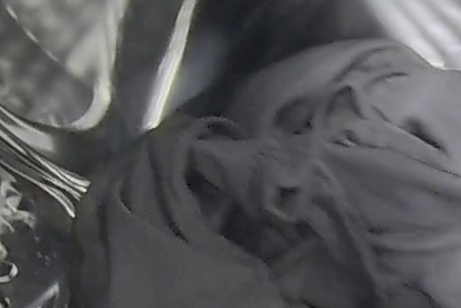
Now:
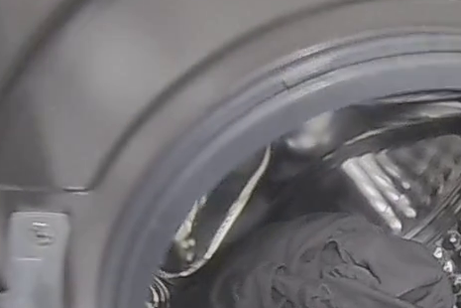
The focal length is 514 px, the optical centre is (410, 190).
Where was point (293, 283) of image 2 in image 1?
[238, 158]
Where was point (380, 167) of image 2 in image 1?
out of view
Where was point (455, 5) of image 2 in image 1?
out of view
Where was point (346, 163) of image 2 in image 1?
out of view
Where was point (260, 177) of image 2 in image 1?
out of view
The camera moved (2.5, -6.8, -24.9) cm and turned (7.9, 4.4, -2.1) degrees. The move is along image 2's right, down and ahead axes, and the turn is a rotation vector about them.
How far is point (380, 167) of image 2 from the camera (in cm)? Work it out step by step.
In image 1: out of view, so can't triangulate
Depth ≈ 58.4 cm
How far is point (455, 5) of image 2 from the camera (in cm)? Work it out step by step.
In image 1: out of view, so can't triangulate
Depth ≈ 19.7 cm
